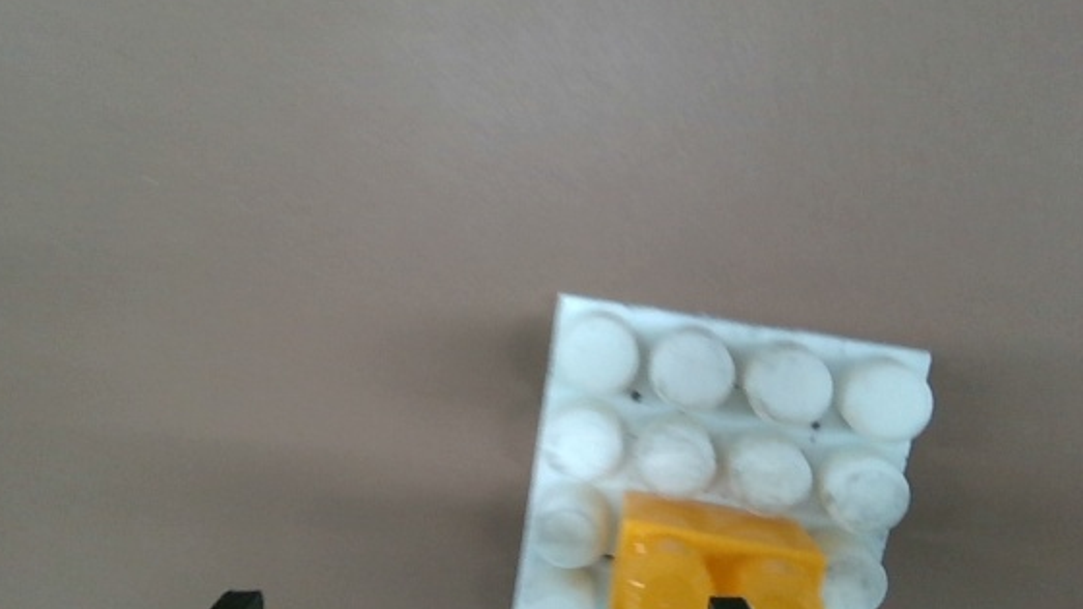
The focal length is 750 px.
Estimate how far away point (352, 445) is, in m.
0.289
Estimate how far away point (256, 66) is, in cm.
26.7
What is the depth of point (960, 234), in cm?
24.7
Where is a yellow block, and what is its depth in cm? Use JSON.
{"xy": [722, 577], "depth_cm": 22.6}
